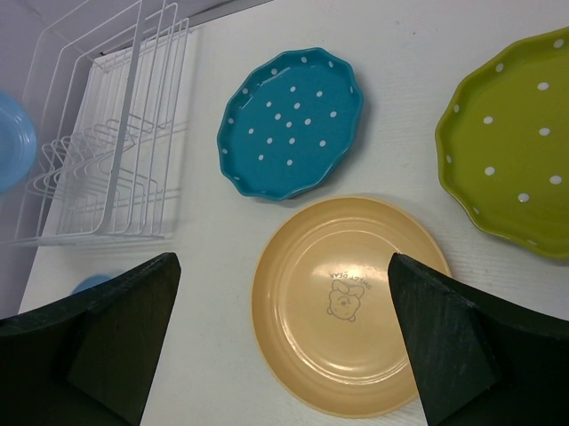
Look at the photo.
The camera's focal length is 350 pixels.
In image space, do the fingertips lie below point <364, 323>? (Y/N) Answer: N.
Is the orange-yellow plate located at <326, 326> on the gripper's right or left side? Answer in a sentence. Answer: From the hand's current position, the orange-yellow plate located at <326, 326> is to the right.
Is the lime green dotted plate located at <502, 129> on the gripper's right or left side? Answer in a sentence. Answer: From the hand's current position, the lime green dotted plate located at <502, 129> is to the right.
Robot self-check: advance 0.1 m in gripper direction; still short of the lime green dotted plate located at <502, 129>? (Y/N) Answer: Y
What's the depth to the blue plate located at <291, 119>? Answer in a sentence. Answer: Judging by eye, the blue plate located at <291, 119> is 0.427 m from the camera.
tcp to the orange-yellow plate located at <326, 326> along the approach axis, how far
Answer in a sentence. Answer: The along-axis distance from the fingertips to the orange-yellow plate located at <326, 326> works out to 0.059 m.
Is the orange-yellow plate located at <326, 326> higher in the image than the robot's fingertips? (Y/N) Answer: N.
